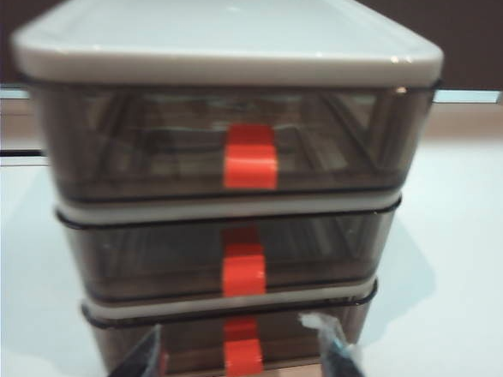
Relative to the jaws, the side-to-side position of the drawer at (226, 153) is 8 mm left.
The z-distance from the camera to the drawer is 121 mm.
